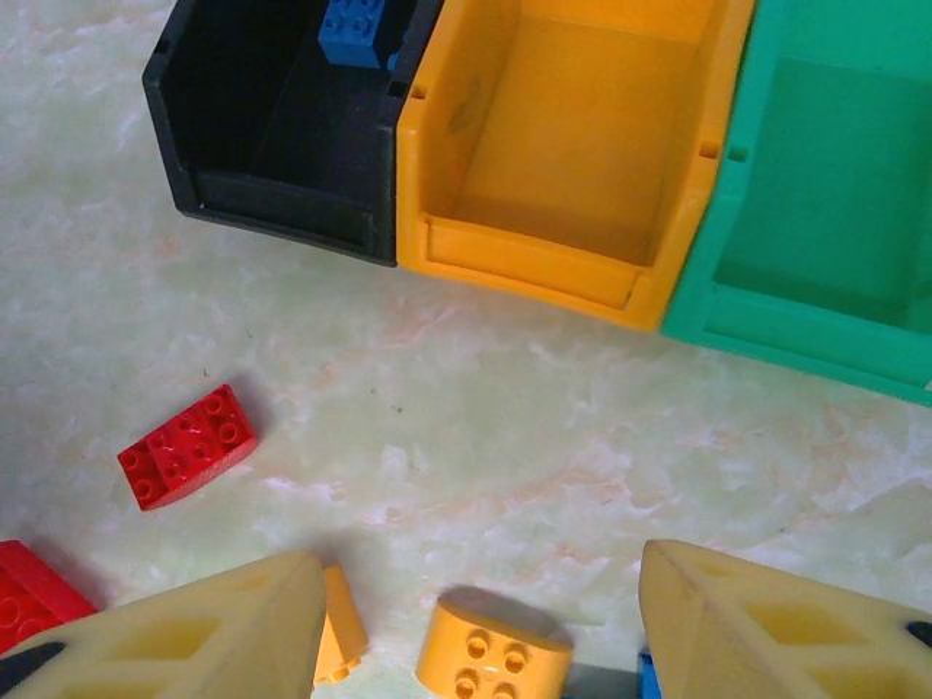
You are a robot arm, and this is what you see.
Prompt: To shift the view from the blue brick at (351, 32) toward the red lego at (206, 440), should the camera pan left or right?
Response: left

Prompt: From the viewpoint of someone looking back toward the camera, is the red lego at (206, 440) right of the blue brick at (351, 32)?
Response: yes

